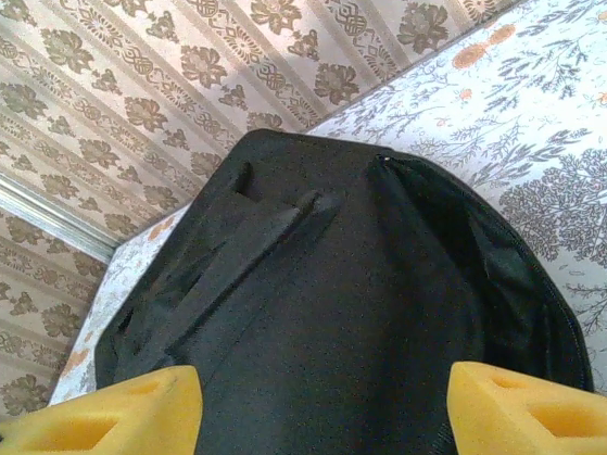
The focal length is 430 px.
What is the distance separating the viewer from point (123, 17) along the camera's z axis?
0.573m

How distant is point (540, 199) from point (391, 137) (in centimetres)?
20.6

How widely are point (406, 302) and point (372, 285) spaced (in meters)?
0.022

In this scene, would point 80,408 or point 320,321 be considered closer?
point 80,408

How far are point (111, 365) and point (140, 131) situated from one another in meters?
0.444

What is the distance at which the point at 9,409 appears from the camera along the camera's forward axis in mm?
725

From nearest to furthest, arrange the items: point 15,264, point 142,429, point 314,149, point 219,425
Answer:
point 142,429
point 219,425
point 314,149
point 15,264

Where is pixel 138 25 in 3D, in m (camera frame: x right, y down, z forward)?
(-0.225, -0.276, 0.580)

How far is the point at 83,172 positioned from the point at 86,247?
7.57 inches

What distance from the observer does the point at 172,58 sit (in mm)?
613

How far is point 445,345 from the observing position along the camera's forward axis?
23.8 cm

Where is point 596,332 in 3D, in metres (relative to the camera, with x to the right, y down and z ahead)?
(0.181, 0.065, 0.253)

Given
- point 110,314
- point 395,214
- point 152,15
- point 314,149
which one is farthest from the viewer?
point 110,314

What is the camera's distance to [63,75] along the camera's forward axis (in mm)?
649

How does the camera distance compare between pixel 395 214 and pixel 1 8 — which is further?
pixel 1 8

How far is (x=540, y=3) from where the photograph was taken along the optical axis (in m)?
0.454

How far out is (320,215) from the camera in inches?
11.82

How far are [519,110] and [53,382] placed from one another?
0.867 metres

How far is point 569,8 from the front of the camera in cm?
42.0

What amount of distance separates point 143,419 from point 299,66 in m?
0.598

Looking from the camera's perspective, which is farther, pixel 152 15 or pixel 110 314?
pixel 110 314

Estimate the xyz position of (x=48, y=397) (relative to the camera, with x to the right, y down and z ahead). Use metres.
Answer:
(-0.457, 0.305, 0.773)

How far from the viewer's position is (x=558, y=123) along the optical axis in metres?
0.354
